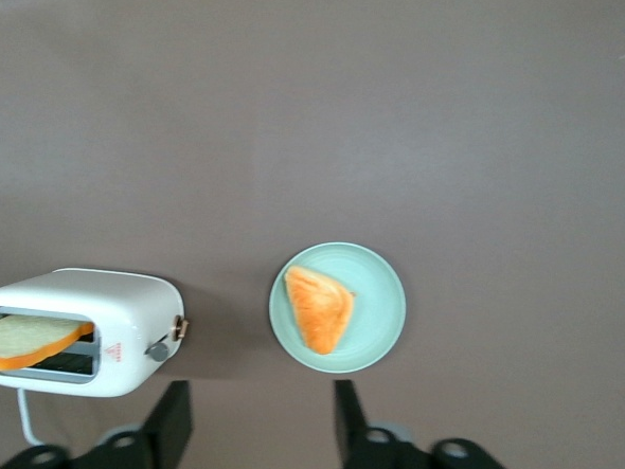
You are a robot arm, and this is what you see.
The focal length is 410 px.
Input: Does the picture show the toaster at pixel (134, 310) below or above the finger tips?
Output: above
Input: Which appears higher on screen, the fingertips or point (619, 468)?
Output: the fingertips
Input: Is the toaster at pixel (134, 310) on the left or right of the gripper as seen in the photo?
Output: left
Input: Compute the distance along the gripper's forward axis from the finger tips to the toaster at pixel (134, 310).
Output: 0.344 metres
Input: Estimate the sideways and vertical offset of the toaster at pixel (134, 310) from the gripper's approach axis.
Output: 0.186 metres to the left, 0.068 metres down
